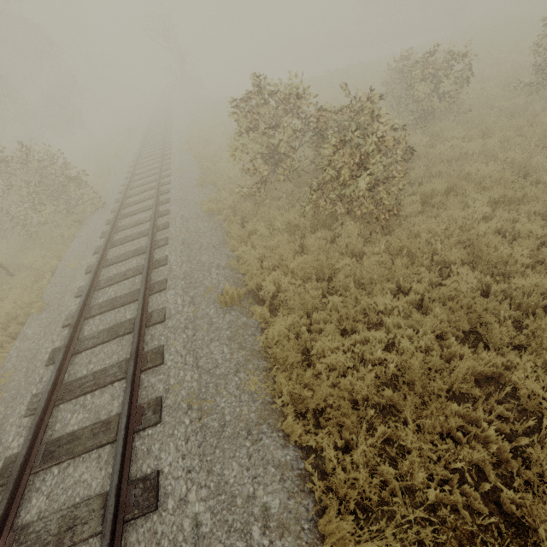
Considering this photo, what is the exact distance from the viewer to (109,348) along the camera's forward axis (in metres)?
5.46

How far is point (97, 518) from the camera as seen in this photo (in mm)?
3320

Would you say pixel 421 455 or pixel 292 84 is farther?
pixel 292 84

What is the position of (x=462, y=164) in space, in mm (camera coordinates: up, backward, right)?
(3296, -8273, 5727)

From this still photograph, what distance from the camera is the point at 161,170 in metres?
13.5

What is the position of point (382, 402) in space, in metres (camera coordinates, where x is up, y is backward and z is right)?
(-1.98, -4.18, 1.66)

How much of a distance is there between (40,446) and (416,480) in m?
5.34

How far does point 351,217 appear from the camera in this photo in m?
7.26

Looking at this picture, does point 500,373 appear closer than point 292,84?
Yes

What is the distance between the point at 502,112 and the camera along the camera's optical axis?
970 centimetres

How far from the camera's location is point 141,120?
3134cm

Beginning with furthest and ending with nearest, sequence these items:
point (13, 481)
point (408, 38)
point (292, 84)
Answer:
point (408, 38), point (292, 84), point (13, 481)

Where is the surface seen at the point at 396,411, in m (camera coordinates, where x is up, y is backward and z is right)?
(-2.02, -3.99, 1.79)

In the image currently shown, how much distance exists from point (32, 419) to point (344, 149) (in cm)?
794

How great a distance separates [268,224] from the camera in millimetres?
8414

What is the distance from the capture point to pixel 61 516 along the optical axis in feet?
11.2

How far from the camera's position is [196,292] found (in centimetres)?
633

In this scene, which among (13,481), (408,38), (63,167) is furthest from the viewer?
(408,38)

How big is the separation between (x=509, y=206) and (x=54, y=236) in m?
15.8

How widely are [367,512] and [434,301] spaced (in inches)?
138

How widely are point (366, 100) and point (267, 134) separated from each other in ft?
9.35

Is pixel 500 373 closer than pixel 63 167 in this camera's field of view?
Yes

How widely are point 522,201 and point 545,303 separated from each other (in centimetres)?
335
